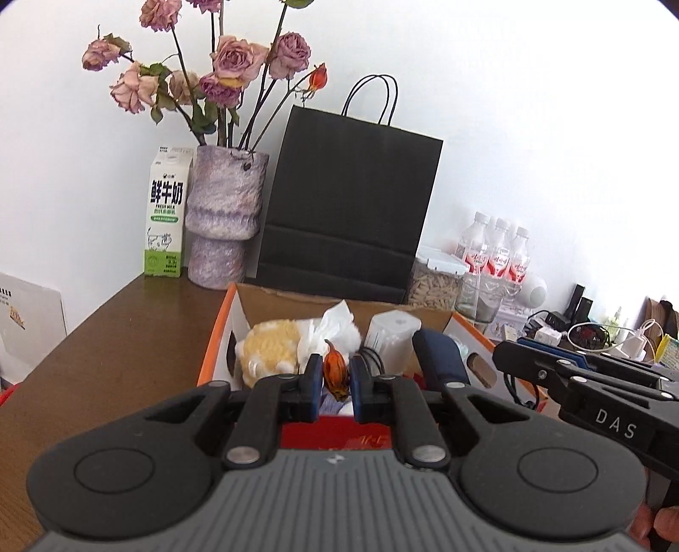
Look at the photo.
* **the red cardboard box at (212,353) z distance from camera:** 0.238m
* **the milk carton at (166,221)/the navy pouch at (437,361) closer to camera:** the navy pouch
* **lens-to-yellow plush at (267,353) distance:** 0.266m
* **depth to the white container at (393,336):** 0.338m
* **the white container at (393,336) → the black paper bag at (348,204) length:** 0.246m
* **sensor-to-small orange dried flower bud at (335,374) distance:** 0.138m
